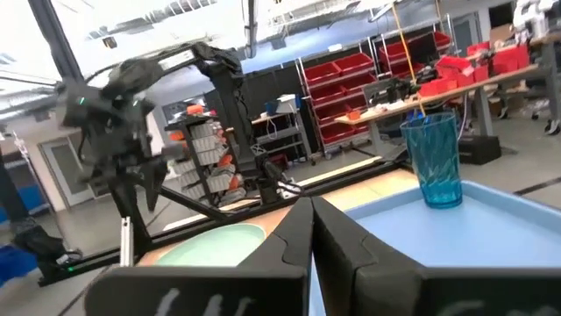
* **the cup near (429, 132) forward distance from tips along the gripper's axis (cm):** 36.5
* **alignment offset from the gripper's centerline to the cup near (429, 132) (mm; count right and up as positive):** 238, -69
